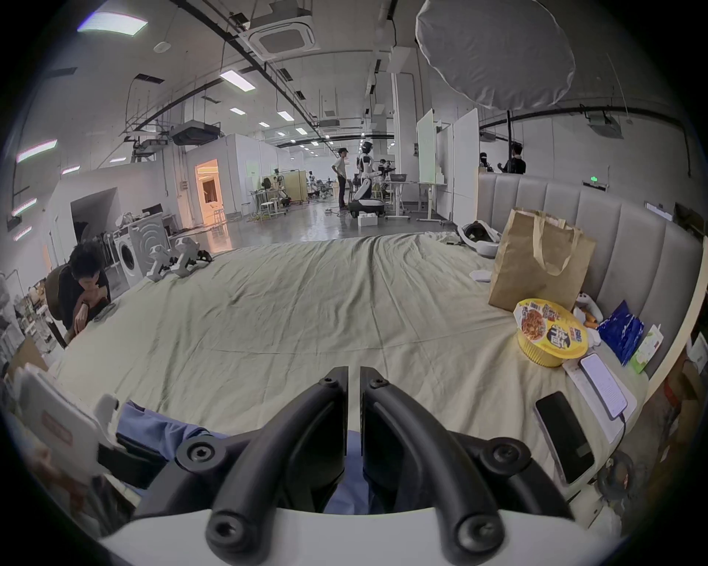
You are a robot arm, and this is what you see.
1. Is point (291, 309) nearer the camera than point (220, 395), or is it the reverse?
Point (220, 395).
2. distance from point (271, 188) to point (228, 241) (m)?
2.86 m.
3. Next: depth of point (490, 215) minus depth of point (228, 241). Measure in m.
-2.86 m.
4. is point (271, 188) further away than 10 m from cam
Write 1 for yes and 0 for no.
0
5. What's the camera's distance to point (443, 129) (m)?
2.97 m.
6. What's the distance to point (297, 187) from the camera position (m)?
6.35 m.
